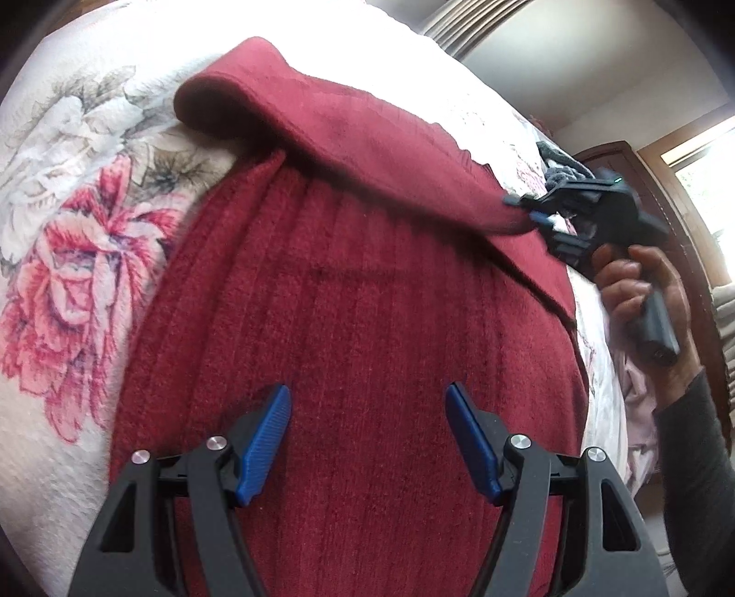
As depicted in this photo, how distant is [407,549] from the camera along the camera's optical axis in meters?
0.118

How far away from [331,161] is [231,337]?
0.435 feet

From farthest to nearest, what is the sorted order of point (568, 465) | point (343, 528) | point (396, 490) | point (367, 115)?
1. point (367, 115)
2. point (396, 490)
3. point (343, 528)
4. point (568, 465)

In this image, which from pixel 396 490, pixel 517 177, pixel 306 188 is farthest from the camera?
pixel 517 177

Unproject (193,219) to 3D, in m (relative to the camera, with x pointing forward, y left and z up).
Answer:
(0.112, 0.084, 0.044)

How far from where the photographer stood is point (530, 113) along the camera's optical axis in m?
1.399

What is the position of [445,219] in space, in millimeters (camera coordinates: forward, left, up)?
(227, -68, 79)

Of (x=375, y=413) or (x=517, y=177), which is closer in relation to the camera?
(x=375, y=413)

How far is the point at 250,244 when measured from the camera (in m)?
0.126

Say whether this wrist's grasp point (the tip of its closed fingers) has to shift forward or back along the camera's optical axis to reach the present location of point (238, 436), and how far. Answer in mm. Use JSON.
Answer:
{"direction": "back", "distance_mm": 55}

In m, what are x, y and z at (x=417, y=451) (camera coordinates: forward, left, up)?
(0.143, -0.029, -0.080)

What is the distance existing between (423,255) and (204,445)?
0.178 meters

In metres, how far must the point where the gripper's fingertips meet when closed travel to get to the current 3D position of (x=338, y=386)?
0.013

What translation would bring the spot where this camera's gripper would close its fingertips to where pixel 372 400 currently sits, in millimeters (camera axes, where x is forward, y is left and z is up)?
(8, -3, -11)

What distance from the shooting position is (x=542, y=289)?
0.304 meters

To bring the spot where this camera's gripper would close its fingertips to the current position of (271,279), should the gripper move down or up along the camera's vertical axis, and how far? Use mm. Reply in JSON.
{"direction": "up", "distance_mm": 50}

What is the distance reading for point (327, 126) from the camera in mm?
182

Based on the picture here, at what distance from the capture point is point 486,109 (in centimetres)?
65.1

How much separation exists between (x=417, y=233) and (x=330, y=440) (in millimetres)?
153

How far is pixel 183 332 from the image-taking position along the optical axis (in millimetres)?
97

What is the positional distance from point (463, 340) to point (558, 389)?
0.597 ft

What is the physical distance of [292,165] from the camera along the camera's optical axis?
157 mm

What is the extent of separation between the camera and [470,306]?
0.211 m

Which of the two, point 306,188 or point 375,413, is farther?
point 306,188

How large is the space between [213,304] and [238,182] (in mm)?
72

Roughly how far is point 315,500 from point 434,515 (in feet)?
0.267

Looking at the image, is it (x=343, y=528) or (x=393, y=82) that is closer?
(x=343, y=528)
